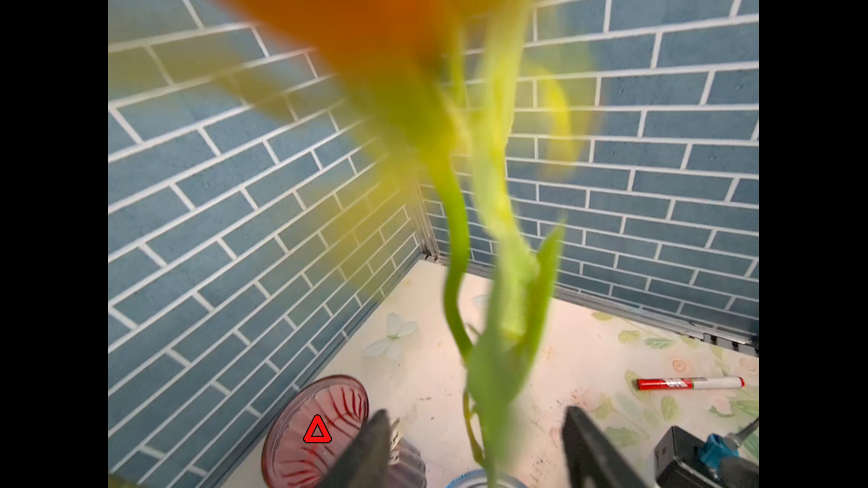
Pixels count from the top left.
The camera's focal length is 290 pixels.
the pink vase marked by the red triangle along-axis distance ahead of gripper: 128mm
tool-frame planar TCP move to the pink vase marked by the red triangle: 157mm left; 190mm down
